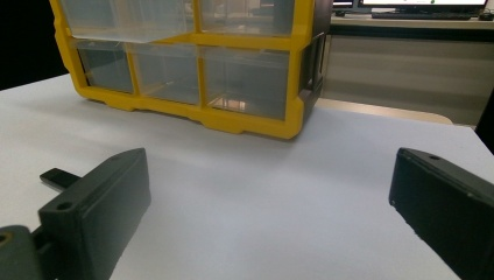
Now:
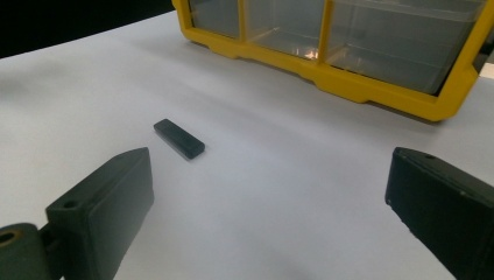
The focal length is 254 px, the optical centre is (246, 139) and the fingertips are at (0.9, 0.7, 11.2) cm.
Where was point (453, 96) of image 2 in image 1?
[293, 118]
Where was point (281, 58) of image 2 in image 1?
[172, 106]
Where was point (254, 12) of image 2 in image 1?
[145, 70]
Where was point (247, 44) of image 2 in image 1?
[142, 97]
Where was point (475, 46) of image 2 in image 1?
[293, 83]
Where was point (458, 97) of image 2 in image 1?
[296, 119]
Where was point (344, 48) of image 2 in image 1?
[223, 94]
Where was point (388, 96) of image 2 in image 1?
[255, 125]
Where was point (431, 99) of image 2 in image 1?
[281, 123]
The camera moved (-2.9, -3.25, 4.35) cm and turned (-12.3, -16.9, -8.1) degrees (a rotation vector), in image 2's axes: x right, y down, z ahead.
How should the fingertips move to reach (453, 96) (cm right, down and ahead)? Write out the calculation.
Match in image 1: (293, 118)
Lens distortion: small
With the camera's turn undone = (293, 118) rotated by (12.3, 16.9, 8.1) degrees = (389, 69)
Shift in x = 389 - 453 = -64 px
Pixels from centre = 389 - 246 = 143 px
Depth = (focal length * move right - pixels from centre * move ahead) / shift = (254 * (-2.9) - 143 * 4.35) / (-64) = (-736.6 - 622.05) / (-64) = -1358.65 / (-64) = 21.2 cm
Right of the camera ~ 17.5 cm
Down from the camera ~ -3.7 cm
From the fingertips = (right, down, depth) - fingertips = (17.5, -3.7, 21.2) - (0.9, 0.7, 11.2) = (16.6, -4.4, 10.0) cm
Is that point where the fingertips would close? no
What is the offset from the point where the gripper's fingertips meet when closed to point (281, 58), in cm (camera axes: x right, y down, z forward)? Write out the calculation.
Match in image 1: (172, 106)
Lens distortion: small
With the camera's turn undone = (172, 106) rotated by (12.3, 16.9, 8.1) degrees = (256, 45)
Shift in x = 256 - 281 = -25 px
Pixels from centre = 256 - 246 = 10 px
Depth = (focal length * move right - pixels from centre * move ahead) / shift = (254 * (-2.9) - 10 * 4.35) / (-25) = (-736.6 - 43.5) / (-25) = -780.1 / (-25) = 31.2 cm
Right of the camera = (x - centre x) * depth / focal length = (281 - 246) * 31.2 / 254 = 4.3 cm
Down from the camera = (y - centre y) * depth / focal length = (58 - 139) * 31.2 / 254 = -9.9 cm
From the fingertips = (right, down, depth) - fingertips = (4.3, -9.9, 31.2) - (0.9, 0.7, 11.2) = (3.4, -10.6, 20.0) cm
Is that point where the fingertips would close? no
